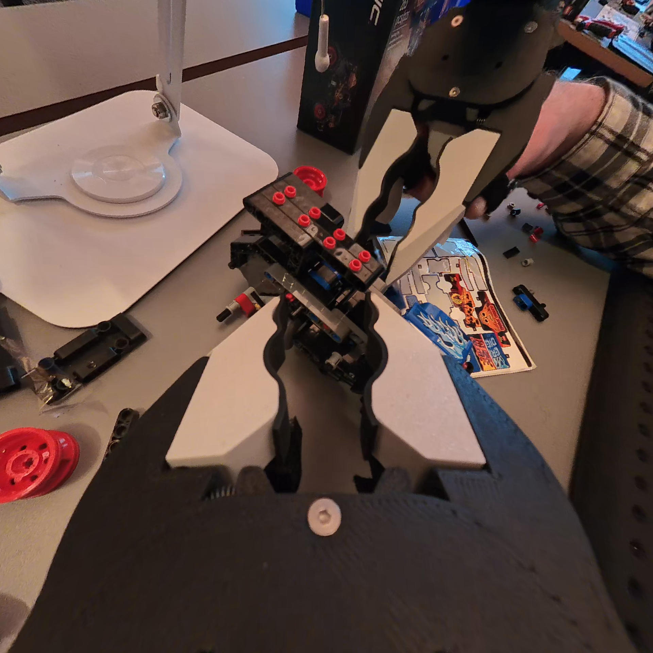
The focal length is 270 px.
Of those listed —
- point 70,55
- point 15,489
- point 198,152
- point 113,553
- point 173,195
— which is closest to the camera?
point 113,553

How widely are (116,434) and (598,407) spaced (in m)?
0.34

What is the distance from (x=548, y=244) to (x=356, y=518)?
388 millimetres

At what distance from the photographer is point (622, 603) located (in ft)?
0.49

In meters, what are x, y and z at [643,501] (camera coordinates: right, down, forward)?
(0.208, 0.115, 0.179)

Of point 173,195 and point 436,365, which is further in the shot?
point 173,195

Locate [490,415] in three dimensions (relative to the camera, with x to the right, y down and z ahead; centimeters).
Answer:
(4.3, 2.3, 7.2)

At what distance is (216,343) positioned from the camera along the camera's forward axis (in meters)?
0.18

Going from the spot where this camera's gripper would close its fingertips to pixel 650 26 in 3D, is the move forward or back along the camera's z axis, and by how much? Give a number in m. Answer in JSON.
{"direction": "forward", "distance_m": 1.135}

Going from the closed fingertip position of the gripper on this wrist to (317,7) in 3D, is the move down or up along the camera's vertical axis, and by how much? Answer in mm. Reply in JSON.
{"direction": "up", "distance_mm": 245}

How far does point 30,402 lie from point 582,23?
5.978ft

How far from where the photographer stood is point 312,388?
18.5 centimetres

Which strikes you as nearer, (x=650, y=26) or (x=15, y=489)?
(x=15, y=489)

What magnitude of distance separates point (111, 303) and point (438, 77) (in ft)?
0.80

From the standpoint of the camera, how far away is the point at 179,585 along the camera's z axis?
4.2 centimetres

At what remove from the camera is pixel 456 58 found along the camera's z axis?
0.515ft

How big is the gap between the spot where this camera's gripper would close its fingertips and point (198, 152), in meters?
0.21

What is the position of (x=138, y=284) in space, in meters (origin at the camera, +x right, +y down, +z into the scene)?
(-0.128, -0.028, 0.186)

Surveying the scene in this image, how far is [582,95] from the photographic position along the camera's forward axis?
0.20 meters

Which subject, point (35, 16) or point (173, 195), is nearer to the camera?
point (173, 195)

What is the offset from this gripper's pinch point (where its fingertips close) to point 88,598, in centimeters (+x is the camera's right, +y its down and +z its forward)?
(-3.5, 5.6, -11.1)

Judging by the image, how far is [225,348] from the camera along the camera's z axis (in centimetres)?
9.6

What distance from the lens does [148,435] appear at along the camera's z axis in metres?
0.07

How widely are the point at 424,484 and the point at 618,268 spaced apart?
41.8 centimetres

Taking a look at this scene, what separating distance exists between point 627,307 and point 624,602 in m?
0.25

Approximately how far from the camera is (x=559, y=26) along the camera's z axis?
1.01 m

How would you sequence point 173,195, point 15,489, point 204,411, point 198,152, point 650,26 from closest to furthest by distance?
point 204,411 → point 15,489 → point 173,195 → point 198,152 → point 650,26
